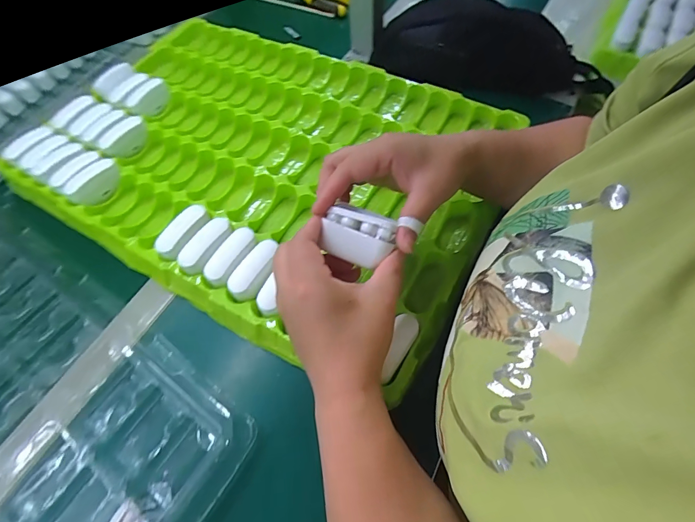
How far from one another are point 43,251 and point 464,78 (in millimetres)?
557

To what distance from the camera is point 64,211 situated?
1.326 feet

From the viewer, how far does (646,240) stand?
0.652 feet

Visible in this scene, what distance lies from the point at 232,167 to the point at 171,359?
229 millimetres

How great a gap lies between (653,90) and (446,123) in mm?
263

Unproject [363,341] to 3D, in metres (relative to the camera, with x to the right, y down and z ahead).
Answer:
(0.011, 0.056, 0.249)

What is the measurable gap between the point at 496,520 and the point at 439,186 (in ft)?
0.727

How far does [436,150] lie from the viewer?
0.979 feet

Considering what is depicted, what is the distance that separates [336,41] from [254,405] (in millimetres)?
626

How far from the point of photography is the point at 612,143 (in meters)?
0.240

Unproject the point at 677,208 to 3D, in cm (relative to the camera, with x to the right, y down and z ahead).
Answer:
(17.6, -2.8, 19.1)

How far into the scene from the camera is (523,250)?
0.840 feet

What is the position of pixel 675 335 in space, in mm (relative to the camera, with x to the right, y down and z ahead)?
(150, 34, 165)

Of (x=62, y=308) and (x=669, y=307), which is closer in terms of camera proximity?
(x=669, y=307)

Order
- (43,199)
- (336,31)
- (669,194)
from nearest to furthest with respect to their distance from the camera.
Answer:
(669,194), (43,199), (336,31)

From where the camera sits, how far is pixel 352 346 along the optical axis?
245 millimetres

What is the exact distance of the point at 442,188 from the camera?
29.6cm

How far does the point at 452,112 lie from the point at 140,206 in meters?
0.410

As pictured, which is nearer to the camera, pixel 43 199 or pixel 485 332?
pixel 485 332

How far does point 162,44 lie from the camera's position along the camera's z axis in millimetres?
529

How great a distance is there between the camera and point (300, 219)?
41.5 cm

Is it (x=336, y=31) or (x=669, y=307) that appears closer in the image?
(x=669, y=307)

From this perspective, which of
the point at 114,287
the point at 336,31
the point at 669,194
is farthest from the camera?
the point at 336,31
